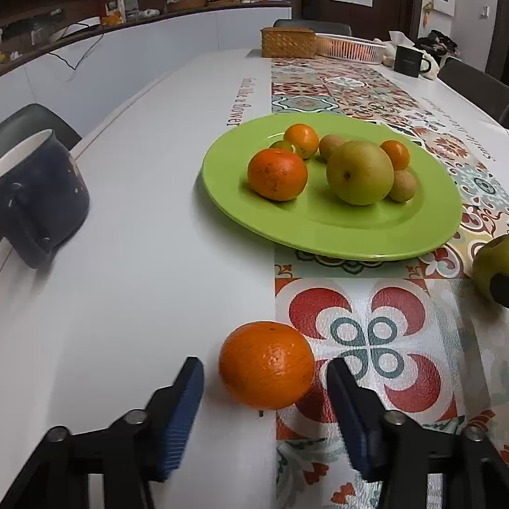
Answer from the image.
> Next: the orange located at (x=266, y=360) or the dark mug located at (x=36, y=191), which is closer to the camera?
The closer one is the orange.
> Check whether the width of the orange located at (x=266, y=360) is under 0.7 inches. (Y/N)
N
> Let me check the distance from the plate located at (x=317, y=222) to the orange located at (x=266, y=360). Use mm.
About 115 millimeters.
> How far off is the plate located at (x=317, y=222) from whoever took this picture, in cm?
About 19 centimeters from the camera.
